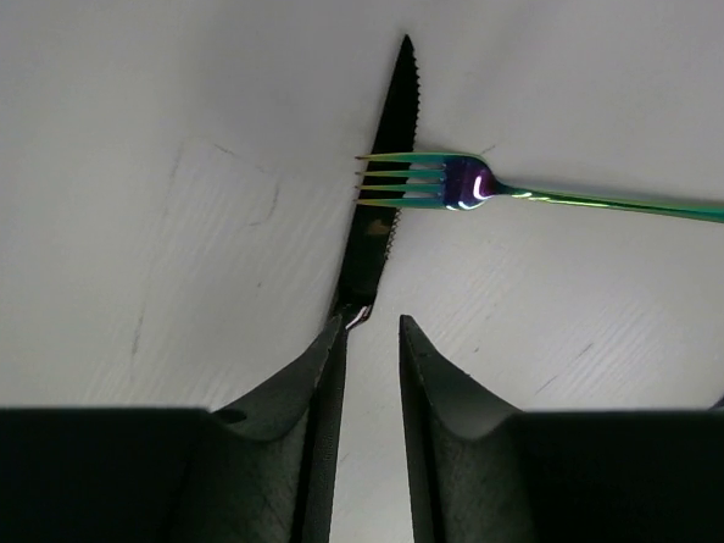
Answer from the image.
Looking at this photo, what's the depth of the surface at (372, 432)?
Answer:
approx. 25.2cm
Depth reading at the surface at (475, 32)?
Answer:
approx. 17.4cm
What's the camera depth reading for the surface at (482, 64)?
Answer:
approx. 17.8cm
